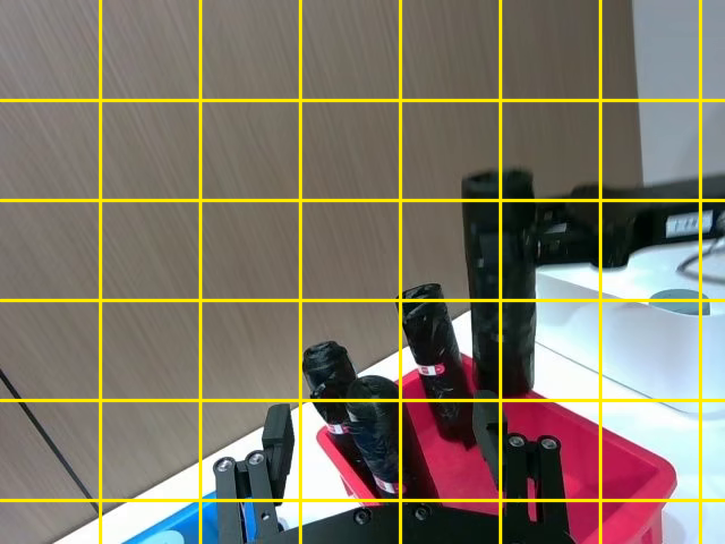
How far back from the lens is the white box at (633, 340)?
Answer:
approximately 0.416 meters
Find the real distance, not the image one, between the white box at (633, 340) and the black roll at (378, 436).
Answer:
approximately 0.275 meters
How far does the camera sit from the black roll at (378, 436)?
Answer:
approximately 0.293 meters
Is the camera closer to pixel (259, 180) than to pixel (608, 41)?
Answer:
yes
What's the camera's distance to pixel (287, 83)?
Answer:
approximately 0.520 meters
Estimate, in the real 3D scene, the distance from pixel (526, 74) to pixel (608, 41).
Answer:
approximately 0.191 meters
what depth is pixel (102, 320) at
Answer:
approximately 0.478 meters
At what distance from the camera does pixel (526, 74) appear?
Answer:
approximately 0.673 meters
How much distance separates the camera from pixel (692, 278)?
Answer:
approximately 0.541 meters
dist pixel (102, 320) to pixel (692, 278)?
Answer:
approximately 0.688 meters
